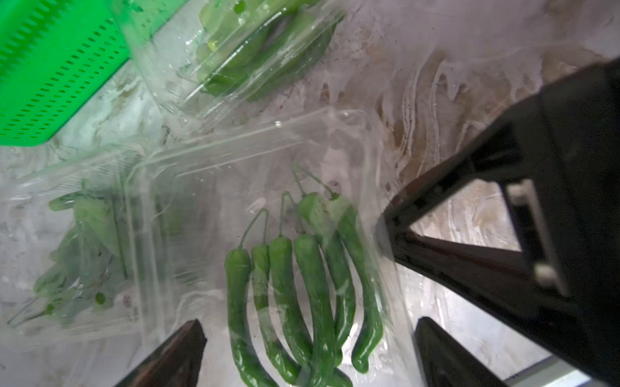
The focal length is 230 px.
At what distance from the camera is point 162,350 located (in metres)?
0.074

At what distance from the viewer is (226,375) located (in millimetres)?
208

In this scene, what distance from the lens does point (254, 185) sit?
210mm

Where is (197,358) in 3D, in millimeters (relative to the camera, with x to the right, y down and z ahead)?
(-44, 60, 90)

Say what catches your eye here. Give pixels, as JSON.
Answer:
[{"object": "clear plastic container", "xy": [233, 156]}]

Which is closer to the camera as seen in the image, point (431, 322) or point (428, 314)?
point (431, 322)

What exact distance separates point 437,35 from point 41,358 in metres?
0.491

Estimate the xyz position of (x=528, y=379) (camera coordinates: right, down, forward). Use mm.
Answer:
(159, 126, 165)

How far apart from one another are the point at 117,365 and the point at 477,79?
41.0cm

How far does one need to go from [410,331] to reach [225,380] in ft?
0.553

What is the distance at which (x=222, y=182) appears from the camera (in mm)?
216

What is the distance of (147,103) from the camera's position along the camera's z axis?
9.19 inches

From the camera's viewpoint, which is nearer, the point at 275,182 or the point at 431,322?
the point at 431,322

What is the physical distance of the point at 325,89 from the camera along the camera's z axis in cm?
20.1

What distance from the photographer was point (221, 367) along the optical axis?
210 millimetres

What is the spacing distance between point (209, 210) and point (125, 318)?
137 millimetres

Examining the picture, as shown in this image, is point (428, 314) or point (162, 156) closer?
point (428, 314)

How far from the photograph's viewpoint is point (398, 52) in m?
0.192
